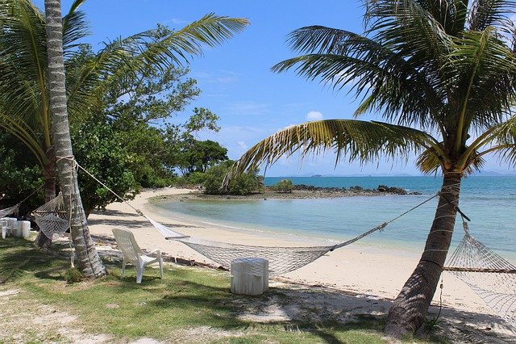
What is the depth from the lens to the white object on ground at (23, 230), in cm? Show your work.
Edge pixels: (23, 220), (23, 237)
Actual span parallel to the image plane ≈ 33.8 cm
Span in pixels = 237 - 220 = 17 px
Focal length ≈ 450 px
Depth = focal length · actual span / span in pixels = 450 · 33.8 / 17 = 894.7 cm
